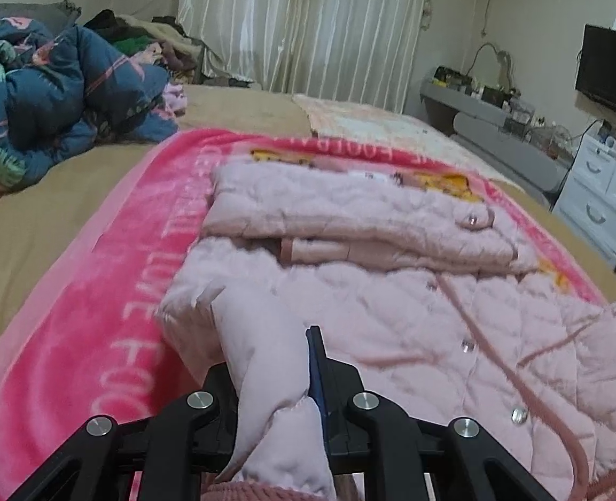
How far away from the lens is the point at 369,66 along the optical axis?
257.8 cm

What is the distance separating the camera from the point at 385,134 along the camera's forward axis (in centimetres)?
117.6

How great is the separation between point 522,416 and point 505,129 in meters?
2.474

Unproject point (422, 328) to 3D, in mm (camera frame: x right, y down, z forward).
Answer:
(110, 73, 295)

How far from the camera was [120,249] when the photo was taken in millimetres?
366

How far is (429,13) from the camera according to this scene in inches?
90.73

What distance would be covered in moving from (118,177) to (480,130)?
2292 millimetres

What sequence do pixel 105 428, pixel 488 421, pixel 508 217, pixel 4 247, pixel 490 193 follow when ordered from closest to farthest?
pixel 105 428
pixel 488 421
pixel 4 247
pixel 508 217
pixel 490 193

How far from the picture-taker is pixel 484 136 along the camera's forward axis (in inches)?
77.88

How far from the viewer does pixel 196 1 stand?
1.997 m

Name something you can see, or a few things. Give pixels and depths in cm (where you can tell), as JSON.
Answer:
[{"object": "pink quilted jacket", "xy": [389, 303], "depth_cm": 32.0}, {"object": "blue floral quilt", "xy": [15, 100]}, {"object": "bright pink blanket", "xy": [68, 325], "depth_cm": 24.8}]

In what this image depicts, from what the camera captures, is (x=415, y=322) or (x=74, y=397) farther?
(x=415, y=322)

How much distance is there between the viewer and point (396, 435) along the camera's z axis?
63mm

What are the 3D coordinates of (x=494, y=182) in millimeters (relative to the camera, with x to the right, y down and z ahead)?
(629, -229, 959)

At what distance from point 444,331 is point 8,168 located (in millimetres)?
747

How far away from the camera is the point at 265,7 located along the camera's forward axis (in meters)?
2.147

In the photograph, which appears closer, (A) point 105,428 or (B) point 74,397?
(A) point 105,428

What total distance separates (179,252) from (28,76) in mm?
598
